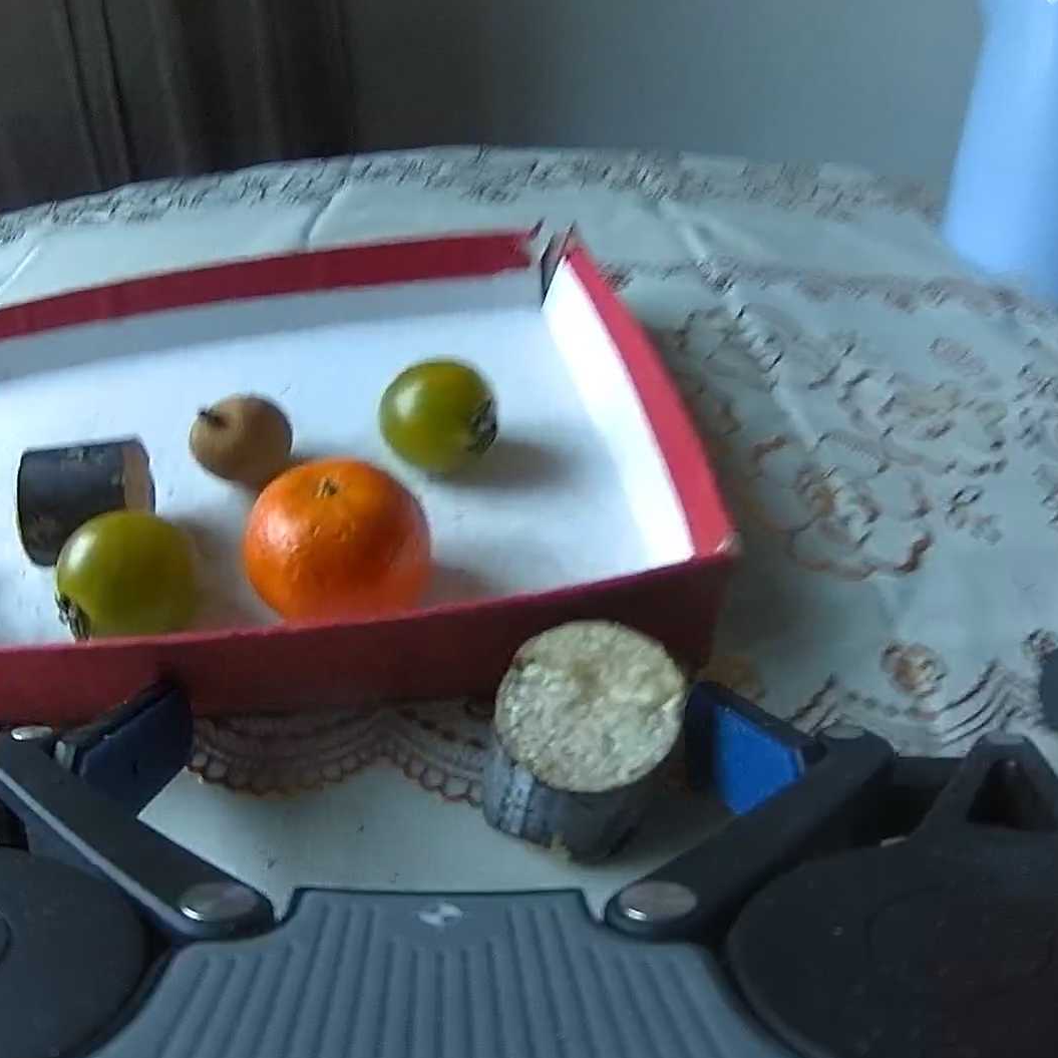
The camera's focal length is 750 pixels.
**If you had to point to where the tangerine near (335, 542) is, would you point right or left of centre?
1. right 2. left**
2

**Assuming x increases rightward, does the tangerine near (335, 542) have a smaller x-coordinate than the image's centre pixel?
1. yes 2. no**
1

